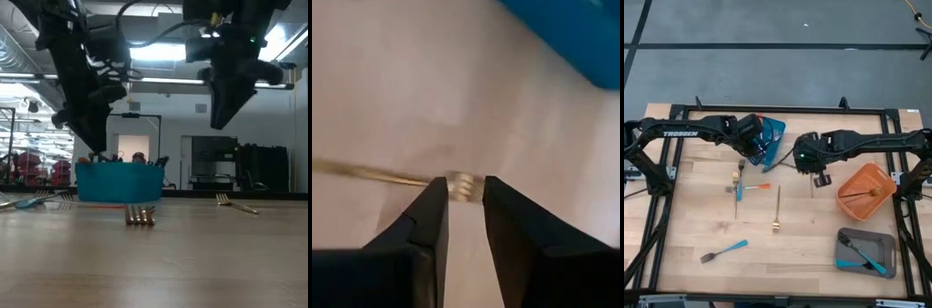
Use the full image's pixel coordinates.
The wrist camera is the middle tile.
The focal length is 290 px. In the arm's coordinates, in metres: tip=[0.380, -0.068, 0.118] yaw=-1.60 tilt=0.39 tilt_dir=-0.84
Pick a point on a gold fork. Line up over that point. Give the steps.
Gold fork: pixel (348, 170)
Going straight down, the gripper lands at: (403, 156)
Offset right in the picture ≈ -0.042 m
Offset up in the picture ≈ -0.009 m
Picture right, in the arm's axes = (cos(yaw), sin(yaw)) = (cos(-1.60), sin(-1.60)) = (-0.029, -1.000)
Picture up, in the arm's axes = (-sin(yaw), cos(yaw)) = (1.000, -0.029)
Move = offset right × picture right + offset up × picture up = -0.042 × (-0.029, -1.000) + (-0.009) × (1.000, -0.029) = (-0.008, 0.042) m
Goal = tip + move = (0.380, -0.068) + (-0.008, 0.042) = (0.372, -0.026) m
Distance to move = √((-0.008)² + 0.042²) = 0.043 m
Lined up before the move (within 0.02 m)? 0.043 ≥ 0.02, so no
